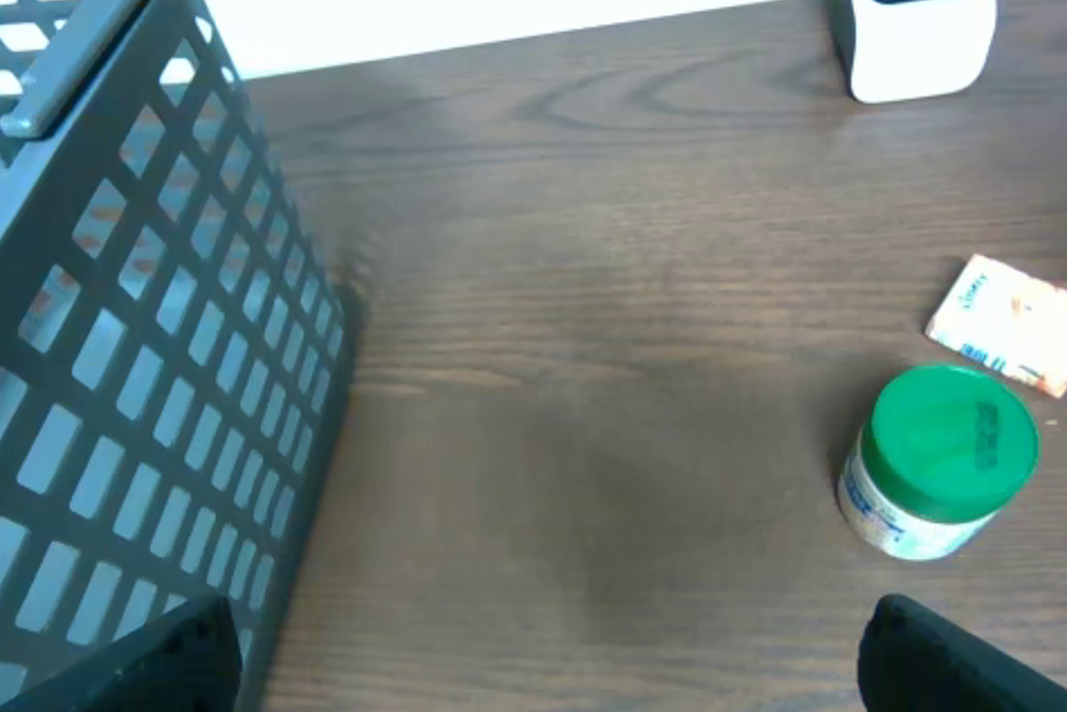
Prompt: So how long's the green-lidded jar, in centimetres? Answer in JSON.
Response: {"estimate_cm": 9.6}

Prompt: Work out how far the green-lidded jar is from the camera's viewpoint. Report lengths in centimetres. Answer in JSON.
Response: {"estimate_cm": 30.3}

